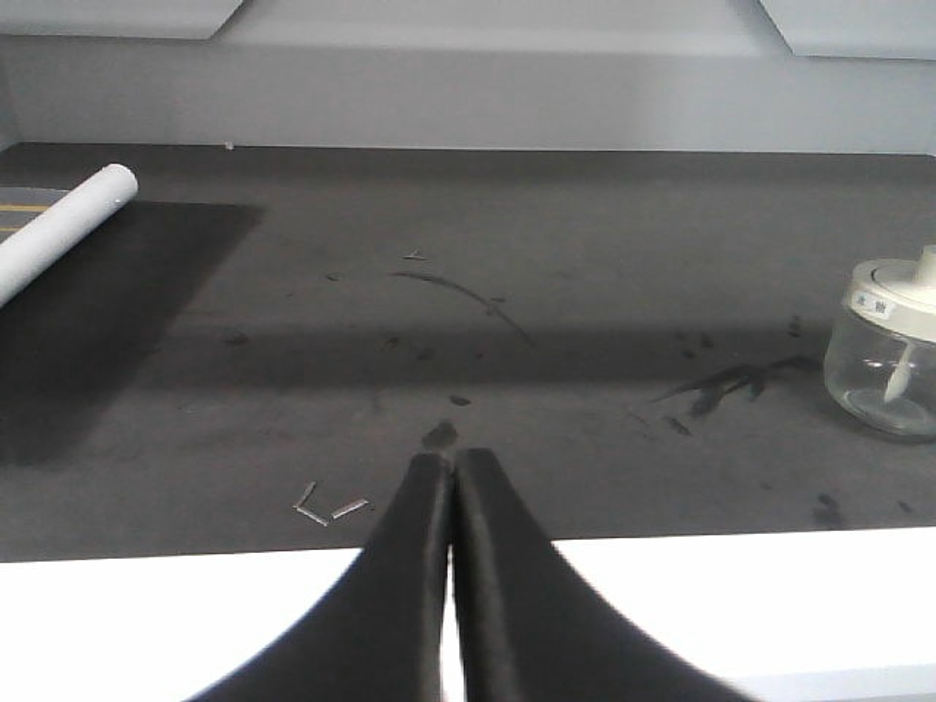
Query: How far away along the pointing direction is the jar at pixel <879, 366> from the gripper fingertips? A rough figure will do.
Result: The forward offset of the jar at pixel <879, 366> from the gripper's fingertips along the tool axis is 261 millimeters.
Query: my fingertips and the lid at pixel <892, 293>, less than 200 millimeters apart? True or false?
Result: false
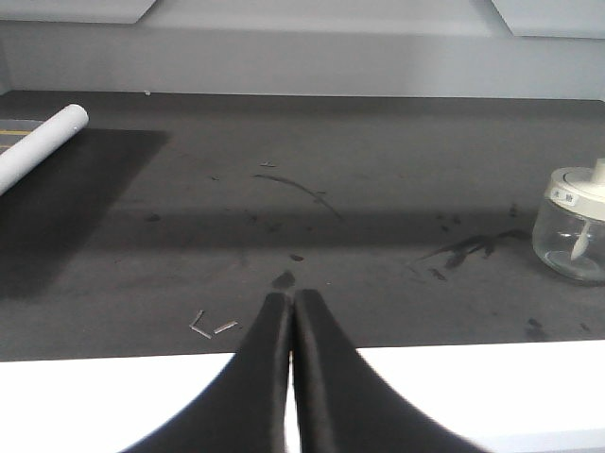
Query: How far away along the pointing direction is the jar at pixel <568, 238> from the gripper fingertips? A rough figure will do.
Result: The forward offset of the jar at pixel <568, 238> from the gripper's fingertips along the tool axis is 261 millimeters.
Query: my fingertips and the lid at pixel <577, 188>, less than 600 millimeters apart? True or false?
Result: true
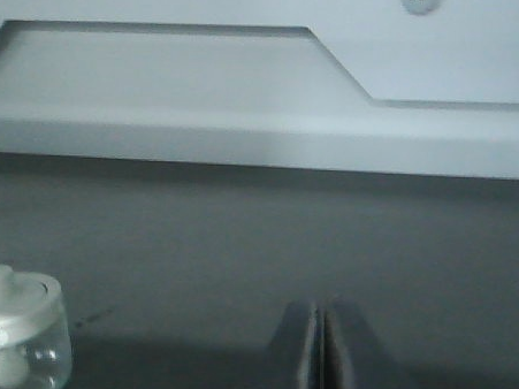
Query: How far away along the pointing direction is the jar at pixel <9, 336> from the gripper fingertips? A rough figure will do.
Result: The forward offset of the jar at pixel <9, 336> from the gripper's fingertips along the tool axis is 217 millimeters.
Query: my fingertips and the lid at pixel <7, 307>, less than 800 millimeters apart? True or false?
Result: true
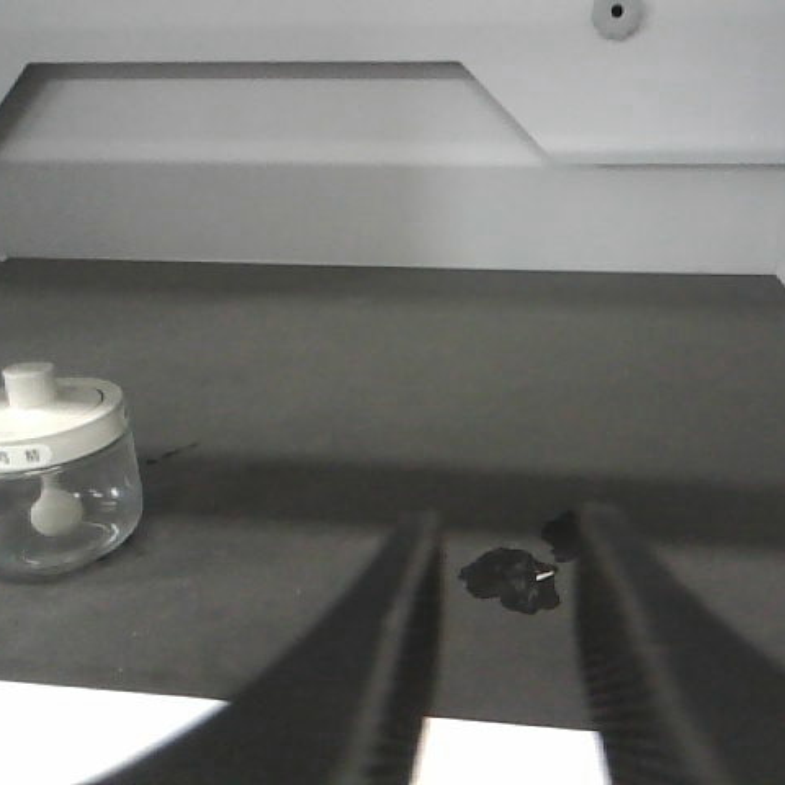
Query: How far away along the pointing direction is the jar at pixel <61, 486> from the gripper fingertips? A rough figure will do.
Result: The forward offset of the jar at pixel <61, 486> from the gripper's fingertips along the tool axis is 248 millimeters.
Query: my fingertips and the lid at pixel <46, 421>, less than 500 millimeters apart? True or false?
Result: true
